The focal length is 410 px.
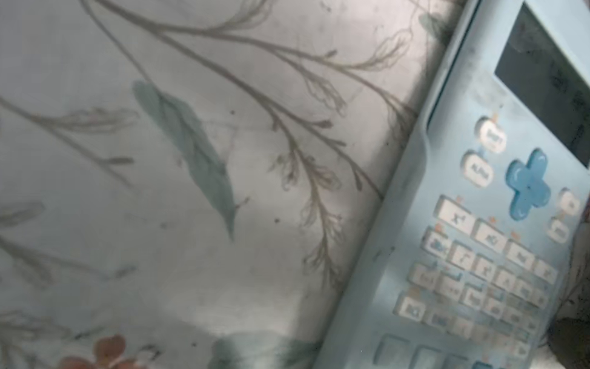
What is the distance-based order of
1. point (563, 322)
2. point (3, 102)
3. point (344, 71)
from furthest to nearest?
1. point (563, 322)
2. point (344, 71)
3. point (3, 102)

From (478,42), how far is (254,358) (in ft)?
0.32

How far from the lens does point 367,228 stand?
0.11 m

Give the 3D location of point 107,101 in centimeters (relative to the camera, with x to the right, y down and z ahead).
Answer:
(-3.4, -1.5, 9.0)

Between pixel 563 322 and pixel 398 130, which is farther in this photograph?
pixel 563 322

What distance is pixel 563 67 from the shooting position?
11.5cm

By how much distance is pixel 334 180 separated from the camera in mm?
109

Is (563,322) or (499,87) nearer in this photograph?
(499,87)

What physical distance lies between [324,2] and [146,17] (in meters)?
0.04

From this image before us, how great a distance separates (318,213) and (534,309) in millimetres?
81

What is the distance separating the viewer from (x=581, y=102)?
0.394ft

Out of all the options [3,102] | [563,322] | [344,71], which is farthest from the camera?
[563,322]

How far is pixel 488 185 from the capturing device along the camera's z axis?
0.357 feet

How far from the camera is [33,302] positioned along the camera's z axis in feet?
0.30

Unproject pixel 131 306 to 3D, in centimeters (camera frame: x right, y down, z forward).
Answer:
(-3.3, 2.5, 9.6)

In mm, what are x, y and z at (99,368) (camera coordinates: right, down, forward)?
(-39, 36, 96)

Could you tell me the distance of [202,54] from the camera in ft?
0.31

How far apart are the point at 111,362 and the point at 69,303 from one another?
15mm

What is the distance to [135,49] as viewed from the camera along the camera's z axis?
0.297 ft

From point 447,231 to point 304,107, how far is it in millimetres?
49

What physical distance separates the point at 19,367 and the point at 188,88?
0.06 meters

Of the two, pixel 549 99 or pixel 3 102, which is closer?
pixel 3 102

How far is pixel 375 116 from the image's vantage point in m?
0.11
